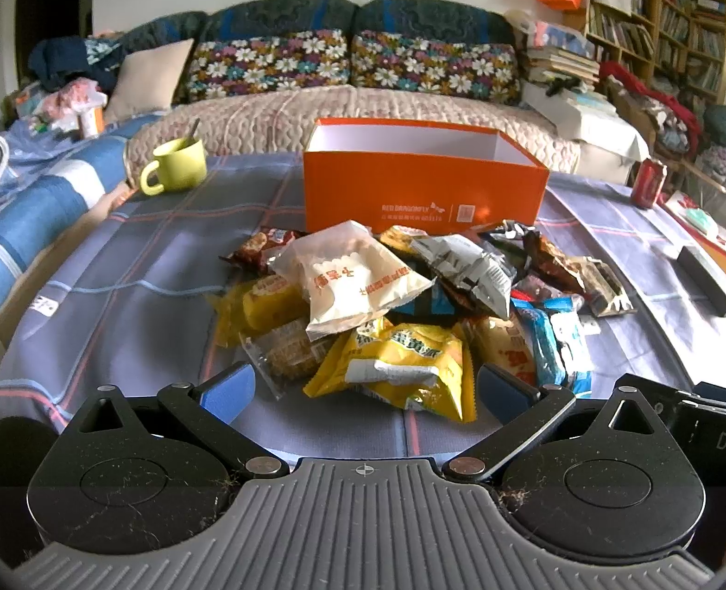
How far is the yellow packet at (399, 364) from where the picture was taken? 22.0 centimeters
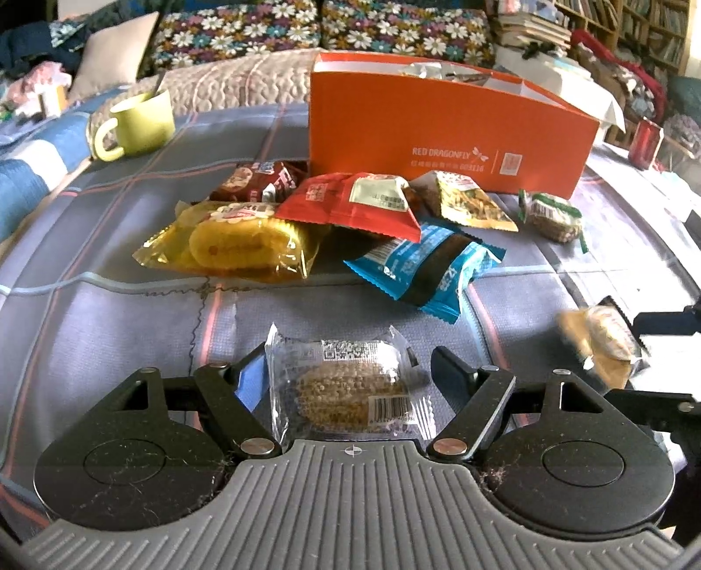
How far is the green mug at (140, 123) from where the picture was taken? 32.0 centimeters
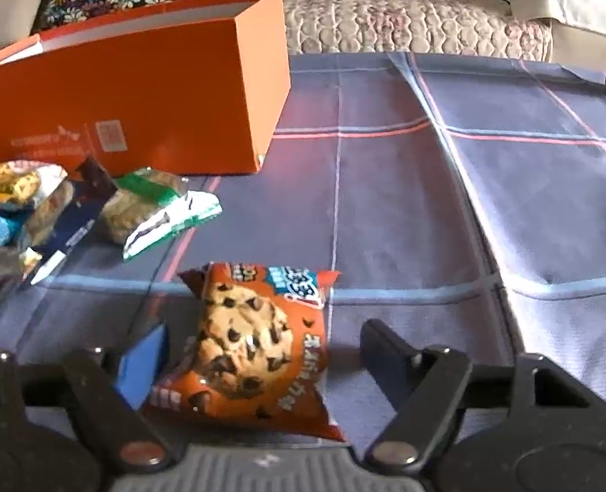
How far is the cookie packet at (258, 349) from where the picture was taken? 12.5 centimeters
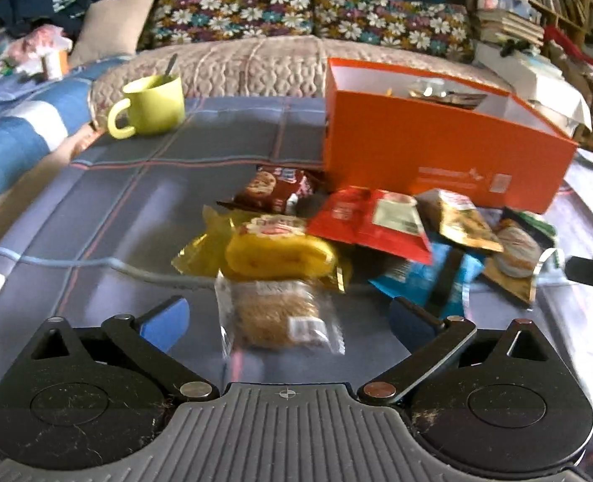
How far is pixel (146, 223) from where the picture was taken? 25.8 centimeters
